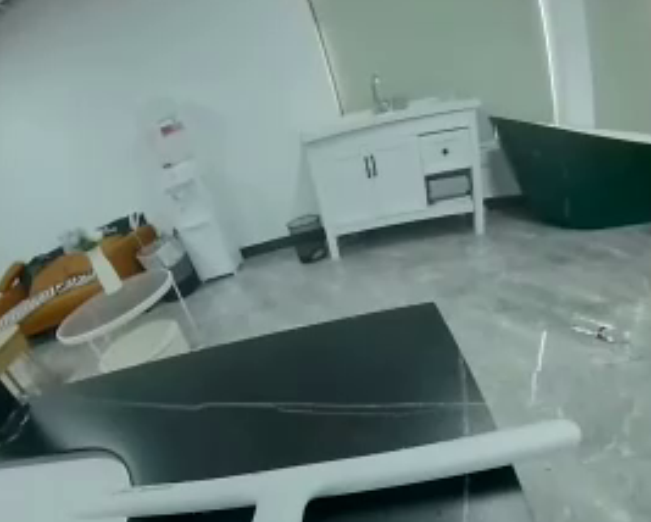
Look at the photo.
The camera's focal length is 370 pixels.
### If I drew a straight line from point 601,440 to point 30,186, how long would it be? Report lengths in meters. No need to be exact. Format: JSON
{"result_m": 4.2}

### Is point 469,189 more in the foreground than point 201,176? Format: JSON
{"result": true}

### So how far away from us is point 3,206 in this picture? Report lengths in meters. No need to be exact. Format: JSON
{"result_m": 2.9}

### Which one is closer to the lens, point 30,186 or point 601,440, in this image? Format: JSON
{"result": "point 601,440"}

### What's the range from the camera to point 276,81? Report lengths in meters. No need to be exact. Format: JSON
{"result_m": 2.7}

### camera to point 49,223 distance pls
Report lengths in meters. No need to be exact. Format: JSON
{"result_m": 3.0}

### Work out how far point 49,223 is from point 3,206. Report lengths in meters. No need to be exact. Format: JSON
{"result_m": 0.5}

